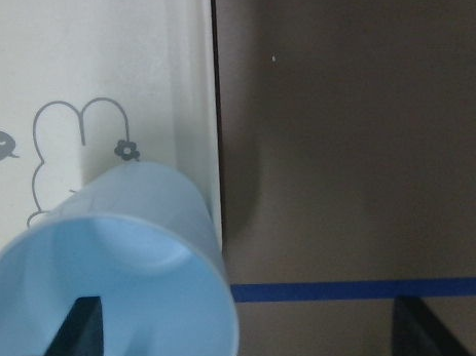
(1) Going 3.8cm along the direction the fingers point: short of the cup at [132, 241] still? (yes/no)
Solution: yes
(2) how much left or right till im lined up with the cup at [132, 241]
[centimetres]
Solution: 5.1cm to the left
